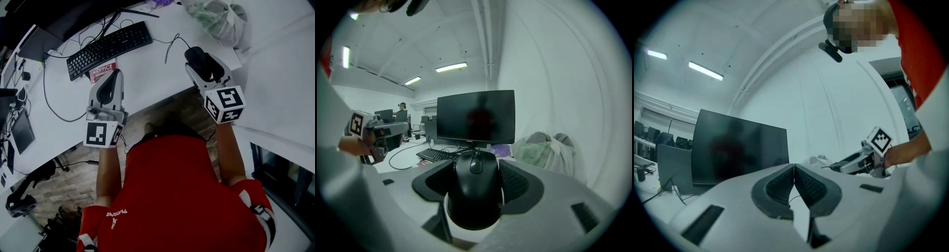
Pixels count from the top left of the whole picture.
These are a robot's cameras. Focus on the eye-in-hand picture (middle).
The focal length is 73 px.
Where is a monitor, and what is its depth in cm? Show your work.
Pixel: (475, 117)
Edges: (475, 92), (475, 141)
Size in pixels = 141 − 92 = 49 px
Actual size ≈ 35.9 cm
Depth = focal length × actual size / size in pixels = 73 × 35.9 / 49 = 53.5 cm
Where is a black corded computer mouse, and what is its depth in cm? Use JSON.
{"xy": [475, 189], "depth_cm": 6.2}
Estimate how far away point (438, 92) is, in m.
3.873
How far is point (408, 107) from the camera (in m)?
4.046
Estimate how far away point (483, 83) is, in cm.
337.8
